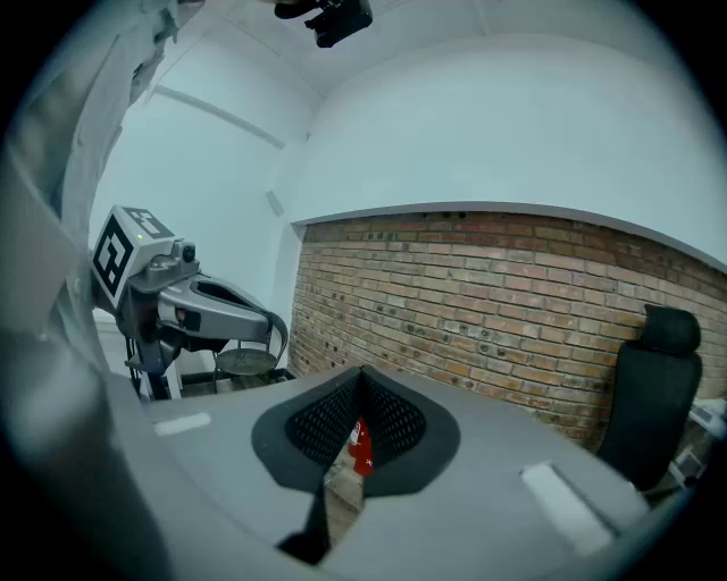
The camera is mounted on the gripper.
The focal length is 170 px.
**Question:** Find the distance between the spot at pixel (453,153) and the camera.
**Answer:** The range from the camera to the spot at pixel (453,153) is 23.9 inches.

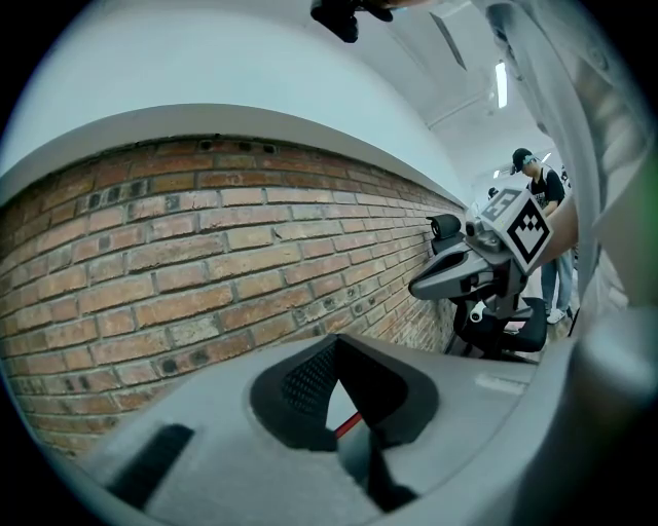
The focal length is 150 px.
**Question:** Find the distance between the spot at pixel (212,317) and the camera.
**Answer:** The range from the camera to the spot at pixel (212,317) is 11.0 inches.

